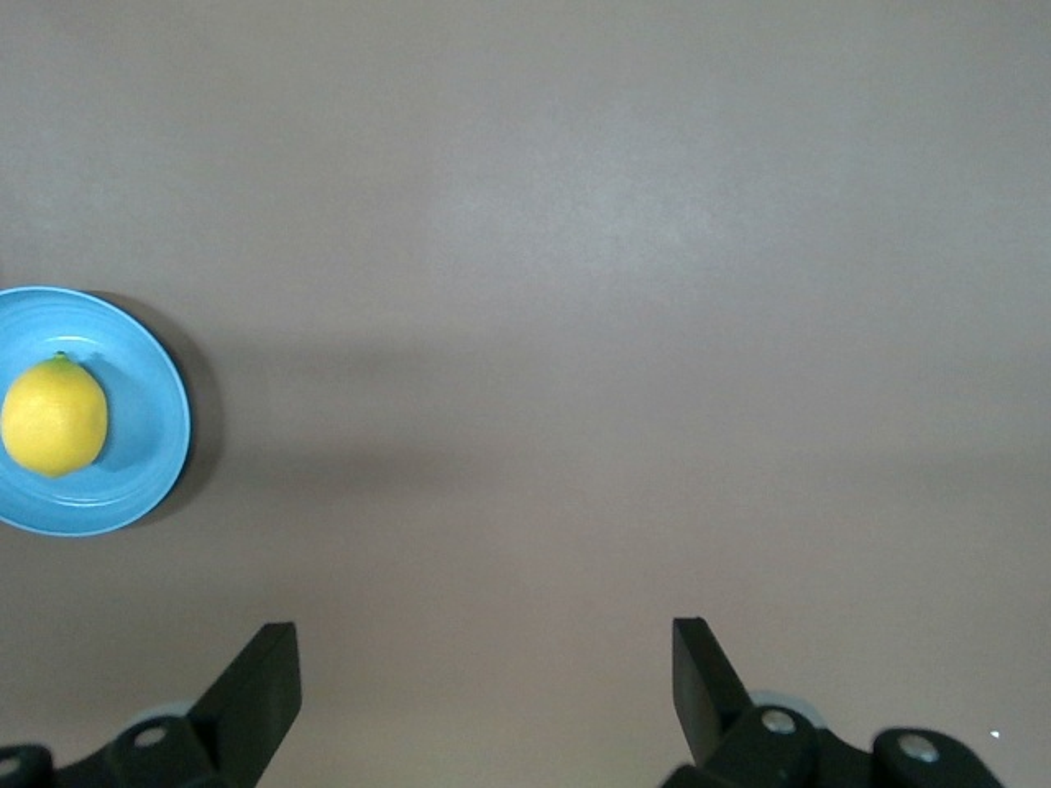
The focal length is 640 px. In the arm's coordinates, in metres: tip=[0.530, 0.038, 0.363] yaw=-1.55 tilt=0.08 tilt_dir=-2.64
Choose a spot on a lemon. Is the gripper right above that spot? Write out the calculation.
Lemon: at (56, 417)
Spot straight below the gripper: (494, 385)
Error right in the image ≈ -0.314 m
Error up in the image ≈ -0.004 m
Image right, in the arm's axes = (cos(yaw), sin(yaw)) = (cos(-1.55), sin(-1.55)) = (0.021, -1.000)
Image up, in the arm's axes = (-sin(yaw), cos(yaw)) = (1.000, 0.021)
Move = error right · image right + error up · image up = -0.314 · (0.021, -1.000) + (-0.004) · (1.000, 0.021) = (-0.011, 0.314) m
Target = tip + move = (0.530, 0.038) + (-0.011, 0.314) = (0.519, 0.352) m
Length of the move = √((-0.011)² + 0.314²) = 0.314 m
Lined up (within 0.02 m)? 0.314 ≥ 0.02, so no
